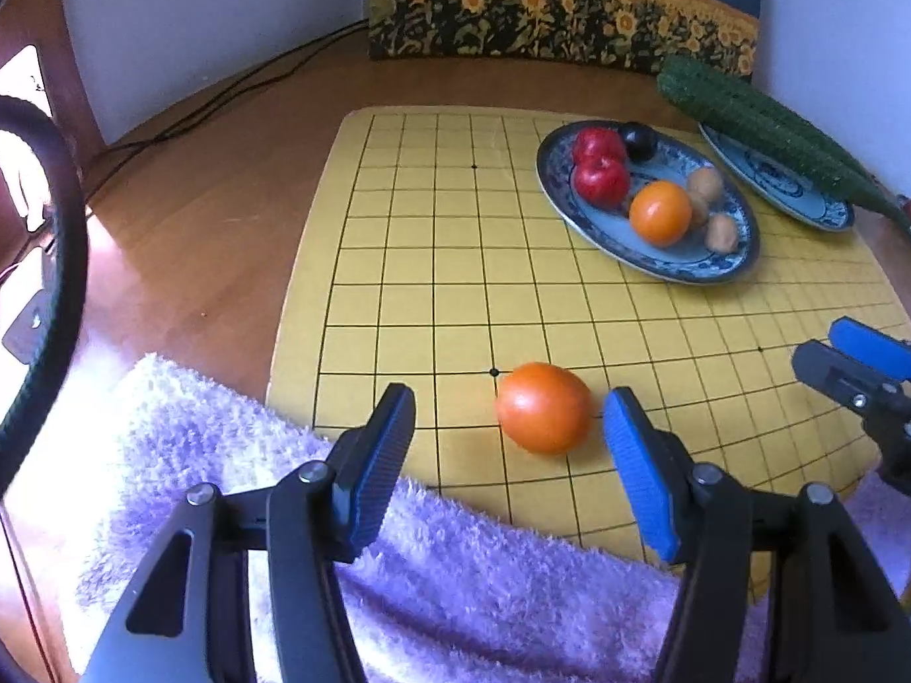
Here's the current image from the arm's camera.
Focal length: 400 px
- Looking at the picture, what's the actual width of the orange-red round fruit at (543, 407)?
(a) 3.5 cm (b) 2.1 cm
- a
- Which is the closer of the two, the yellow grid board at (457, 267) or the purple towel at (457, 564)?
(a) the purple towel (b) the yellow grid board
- a
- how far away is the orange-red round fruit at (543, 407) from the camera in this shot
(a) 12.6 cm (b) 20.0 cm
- a
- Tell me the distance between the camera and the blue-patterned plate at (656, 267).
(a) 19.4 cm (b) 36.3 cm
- a
